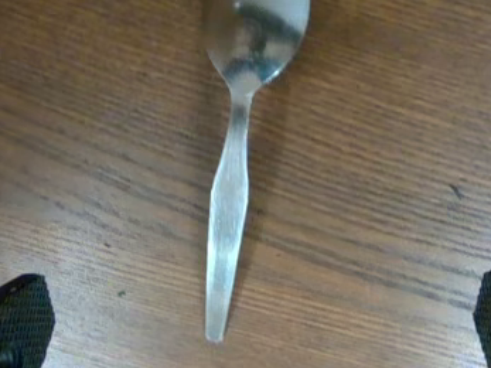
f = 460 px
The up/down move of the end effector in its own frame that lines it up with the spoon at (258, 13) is 5 centimeters up.
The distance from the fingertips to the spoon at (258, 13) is 7 centimeters.
